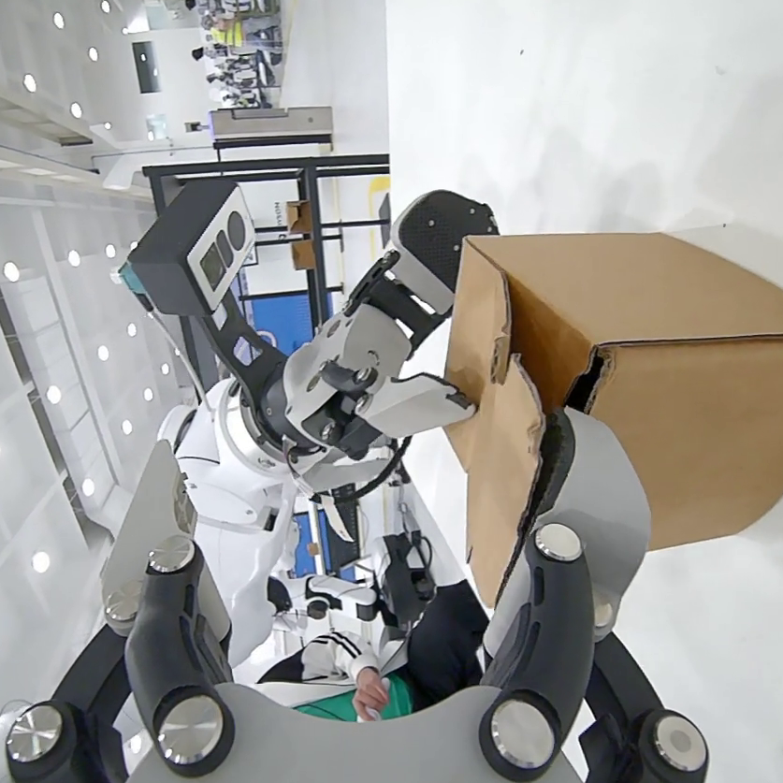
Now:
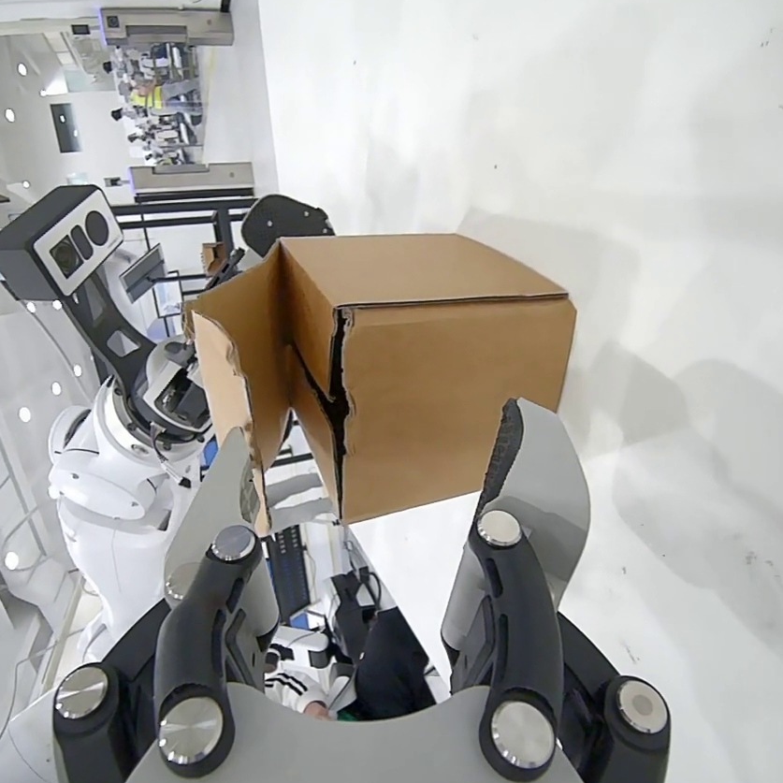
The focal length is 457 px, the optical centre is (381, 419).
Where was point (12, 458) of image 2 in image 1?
[91, 394]
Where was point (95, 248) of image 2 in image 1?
[235, 253]
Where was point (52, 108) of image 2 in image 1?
[134, 46]
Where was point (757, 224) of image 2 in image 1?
out of view
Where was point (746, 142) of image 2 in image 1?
out of view
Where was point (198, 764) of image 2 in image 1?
on the gripper
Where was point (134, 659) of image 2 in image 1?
on the gripper
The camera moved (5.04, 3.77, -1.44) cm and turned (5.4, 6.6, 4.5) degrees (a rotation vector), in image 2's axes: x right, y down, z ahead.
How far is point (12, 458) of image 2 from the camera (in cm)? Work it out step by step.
Same point in image 1: (91, 394)
Lens distortion: small
With the camera's turn undone = (91, 394) rotated by (-5.4, -6.6, -4.5) degrees = (11, 464)
Parallax in y = 464 - 458 = 6 px, too small to triangulate
Depth by eye ≈ 428.4 cm
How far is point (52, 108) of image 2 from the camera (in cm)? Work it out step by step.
Same point in image 1: (134, 46)
Lens distortion: too large to triangulate
Depth by eye ≈ 406.2 cm
